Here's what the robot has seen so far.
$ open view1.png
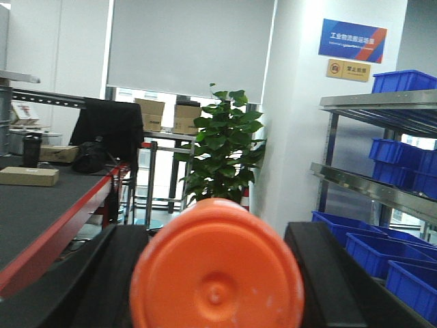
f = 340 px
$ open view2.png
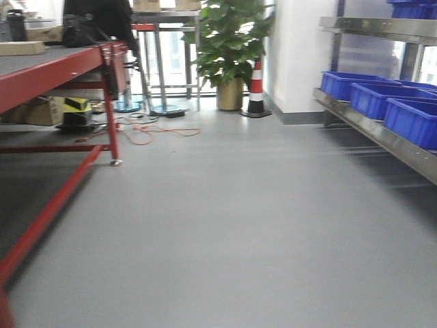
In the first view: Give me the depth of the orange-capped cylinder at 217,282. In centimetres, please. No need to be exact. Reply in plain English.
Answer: The orange-capped cylinder at 217,282 sits about 9 cm away.
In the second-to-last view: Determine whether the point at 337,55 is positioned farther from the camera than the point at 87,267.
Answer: Yes
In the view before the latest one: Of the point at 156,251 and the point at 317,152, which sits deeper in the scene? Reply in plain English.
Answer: Farther: the point at 317,152
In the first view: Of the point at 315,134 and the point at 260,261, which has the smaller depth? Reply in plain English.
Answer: The nearer one is the point at 260,261.
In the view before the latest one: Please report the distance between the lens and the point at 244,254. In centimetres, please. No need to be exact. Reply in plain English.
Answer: I'd estimate 9 cm.
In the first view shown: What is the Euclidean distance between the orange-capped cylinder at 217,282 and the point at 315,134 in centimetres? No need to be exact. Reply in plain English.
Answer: 282 cm or so.
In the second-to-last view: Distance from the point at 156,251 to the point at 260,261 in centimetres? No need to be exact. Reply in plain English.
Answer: About 3 cm, straight-line.
